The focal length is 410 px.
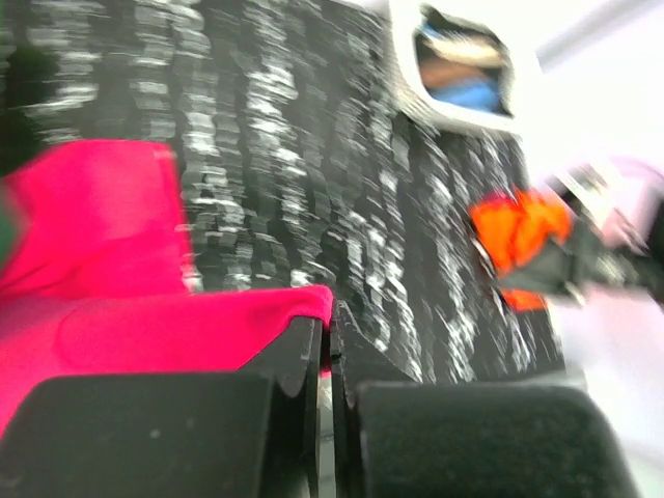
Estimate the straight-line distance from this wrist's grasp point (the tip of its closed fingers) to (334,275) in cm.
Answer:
47.3

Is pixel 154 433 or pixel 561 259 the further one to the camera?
pixel 561 259

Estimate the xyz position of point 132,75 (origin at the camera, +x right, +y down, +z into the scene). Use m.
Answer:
(-0.265, -0.234, 0.528)

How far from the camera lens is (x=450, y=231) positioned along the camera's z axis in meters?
0.750

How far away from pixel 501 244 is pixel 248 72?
547mm

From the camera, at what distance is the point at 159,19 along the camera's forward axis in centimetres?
55.6

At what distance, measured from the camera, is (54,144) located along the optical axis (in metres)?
0.474

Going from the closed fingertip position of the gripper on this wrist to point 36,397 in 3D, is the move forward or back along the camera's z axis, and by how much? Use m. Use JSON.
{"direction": "back", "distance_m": 0.116}

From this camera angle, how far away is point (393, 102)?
2.410ft

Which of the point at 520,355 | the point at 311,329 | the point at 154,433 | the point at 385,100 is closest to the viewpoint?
the point at 154,433

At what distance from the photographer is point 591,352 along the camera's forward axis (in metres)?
0.862

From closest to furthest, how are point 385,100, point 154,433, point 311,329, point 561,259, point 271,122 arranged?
1. point 154,433
2. point 311,329
3. point 561,259
4. point 271,122
5. point 385,100

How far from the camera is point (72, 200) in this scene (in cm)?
46.5

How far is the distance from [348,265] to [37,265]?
0.399 m

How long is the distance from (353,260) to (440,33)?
45.6cm

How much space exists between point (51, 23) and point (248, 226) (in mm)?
343

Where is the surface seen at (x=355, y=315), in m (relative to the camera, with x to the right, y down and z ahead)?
(0.034, 0.098, 0.628)

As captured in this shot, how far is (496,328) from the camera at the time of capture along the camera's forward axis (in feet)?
2.514

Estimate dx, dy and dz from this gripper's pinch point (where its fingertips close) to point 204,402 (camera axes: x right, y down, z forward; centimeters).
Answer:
(-0.9, -0.7, -11.6)

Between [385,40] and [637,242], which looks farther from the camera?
[385,40]

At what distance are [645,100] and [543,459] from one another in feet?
3.226

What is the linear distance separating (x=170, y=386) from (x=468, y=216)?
0.798 metres

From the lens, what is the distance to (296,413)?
0.045 metres

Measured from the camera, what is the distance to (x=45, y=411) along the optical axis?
0.032 metres

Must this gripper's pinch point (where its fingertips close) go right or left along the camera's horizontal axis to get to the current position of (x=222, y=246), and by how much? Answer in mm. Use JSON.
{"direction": "left", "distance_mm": 148}

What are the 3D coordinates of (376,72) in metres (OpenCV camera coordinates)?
(0.077, -0.325, 0.725)
